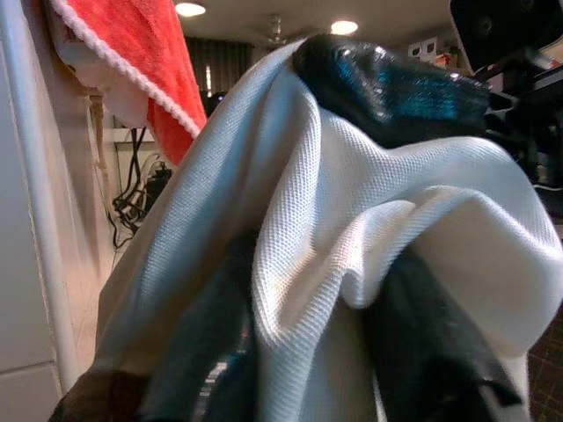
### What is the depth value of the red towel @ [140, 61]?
31.0 centimetres

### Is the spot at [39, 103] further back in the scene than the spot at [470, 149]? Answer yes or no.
Yes

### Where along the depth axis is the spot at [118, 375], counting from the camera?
7.3 centimetres

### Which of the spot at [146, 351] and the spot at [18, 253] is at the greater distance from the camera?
The spot at [18, 253]

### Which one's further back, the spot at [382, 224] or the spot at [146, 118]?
The spot at [146, 118]

